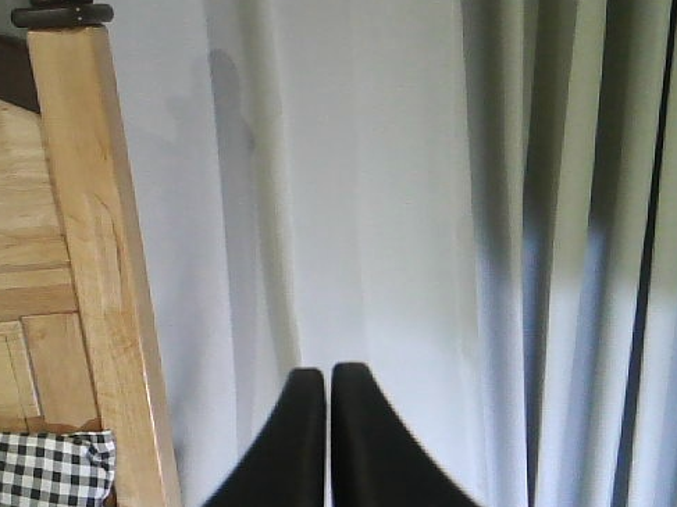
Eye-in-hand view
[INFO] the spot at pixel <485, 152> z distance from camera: 89.6 cm
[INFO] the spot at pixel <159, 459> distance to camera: 79.5 cm
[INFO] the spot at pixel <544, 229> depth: 94.7 cm
